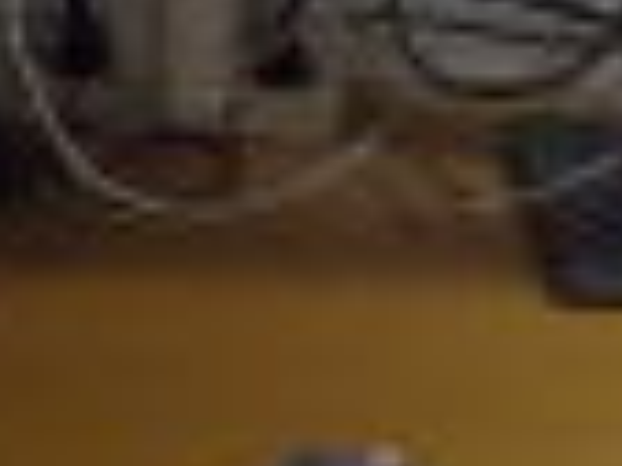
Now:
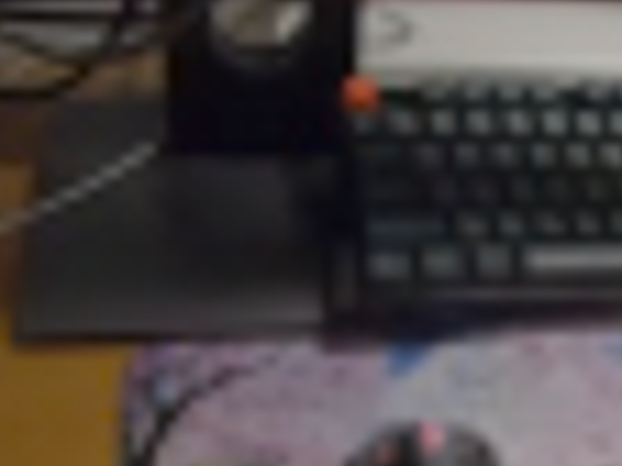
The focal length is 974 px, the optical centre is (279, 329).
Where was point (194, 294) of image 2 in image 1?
out of view
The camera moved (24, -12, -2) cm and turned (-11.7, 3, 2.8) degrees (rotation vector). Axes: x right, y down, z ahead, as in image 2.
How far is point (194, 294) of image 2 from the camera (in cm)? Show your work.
Same point in image 1: out of view, so can't triangulate
Depth ≈ 48.2 cm
